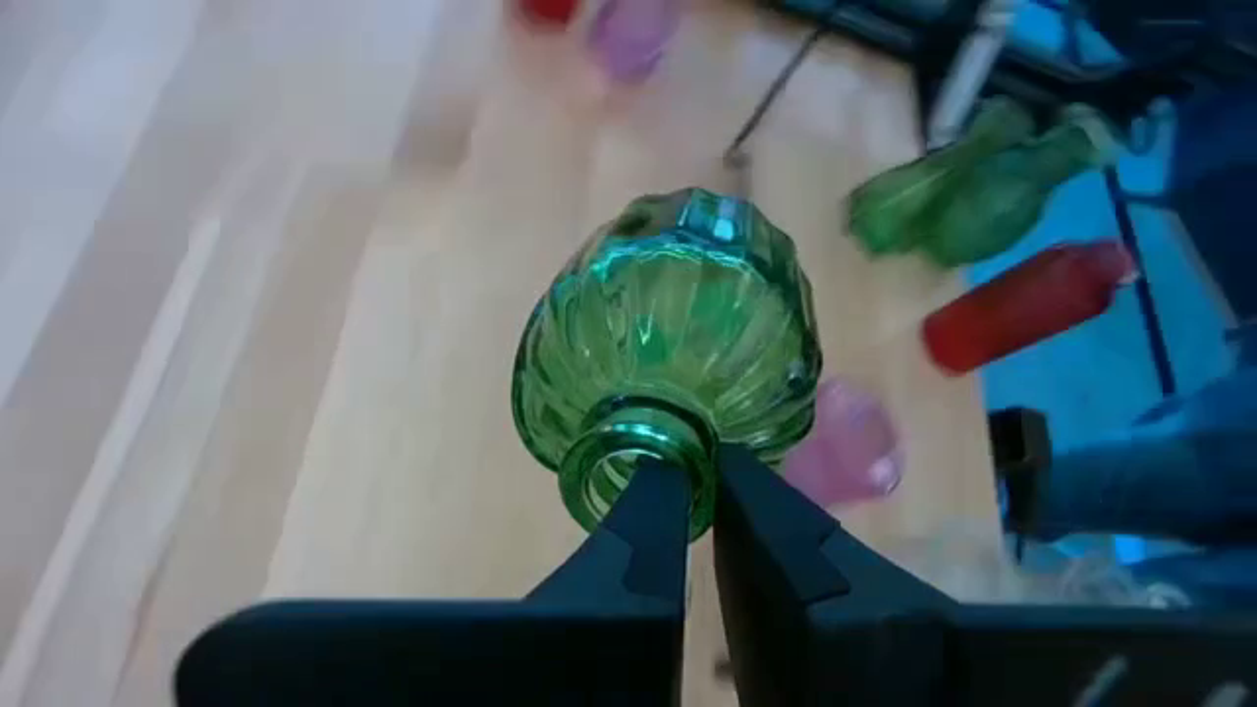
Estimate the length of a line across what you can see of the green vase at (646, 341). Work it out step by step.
Physical size ≈ 4.9 cm
Endpoints: (570, 262), (746, 445)
Size in pixels = sqrt((746 - 570)^2 + (445 - 262)^2) = 254 px
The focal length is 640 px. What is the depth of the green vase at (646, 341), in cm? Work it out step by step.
Depth = focal length * physical size / size in pixels = 640 * 4.9 / 254 = 12.3 cm
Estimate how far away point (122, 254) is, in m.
0.360
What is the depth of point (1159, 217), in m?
2.308
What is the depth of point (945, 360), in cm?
47.0
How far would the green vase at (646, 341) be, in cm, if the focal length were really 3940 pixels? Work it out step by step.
Depth = focal length * physical size / size in pixels = 3940 * 4.9 / 254 = 76.0 cm
